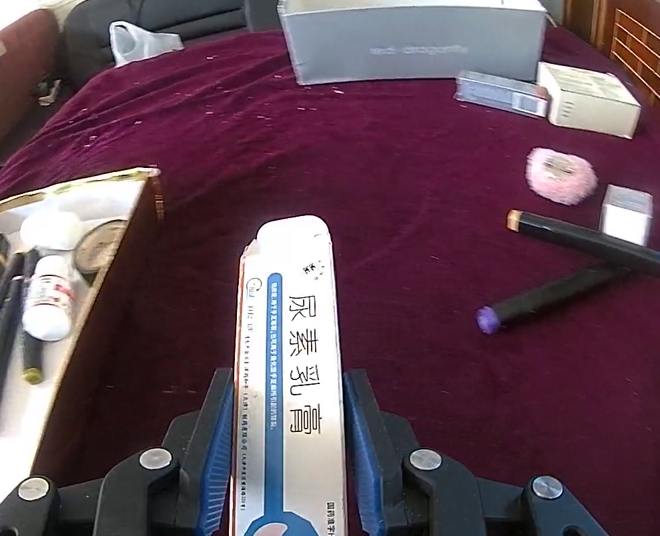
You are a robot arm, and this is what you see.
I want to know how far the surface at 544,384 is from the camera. 0.198m
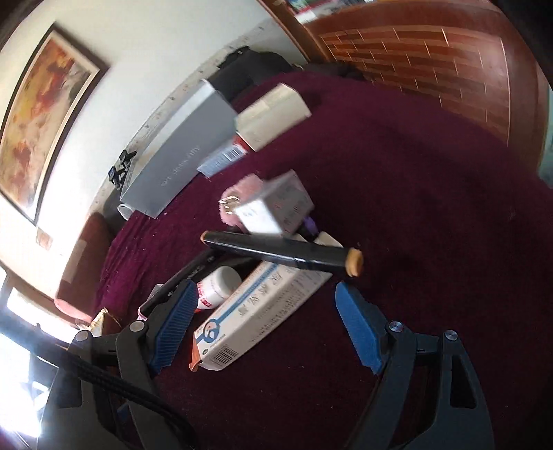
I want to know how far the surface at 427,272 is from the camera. 0.094m
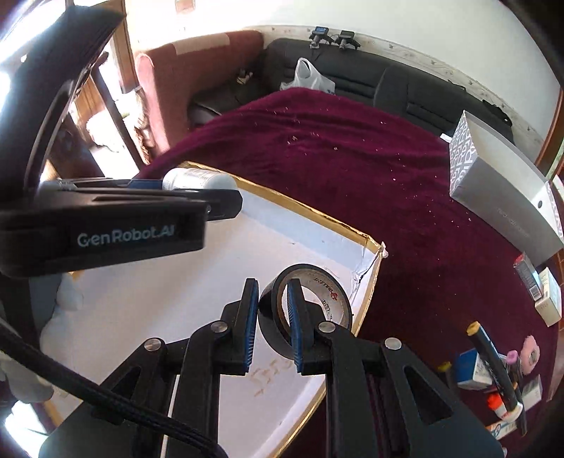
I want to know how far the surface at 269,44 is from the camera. 1.065m
